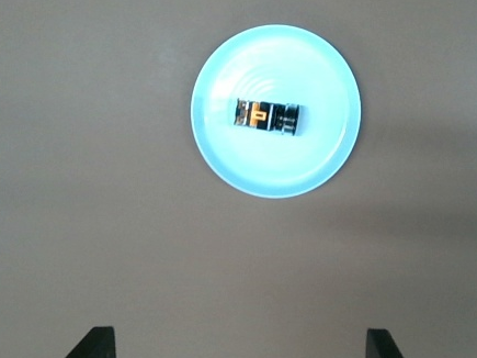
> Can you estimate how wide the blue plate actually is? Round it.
0.18 m.
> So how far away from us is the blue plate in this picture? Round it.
0.46 m.
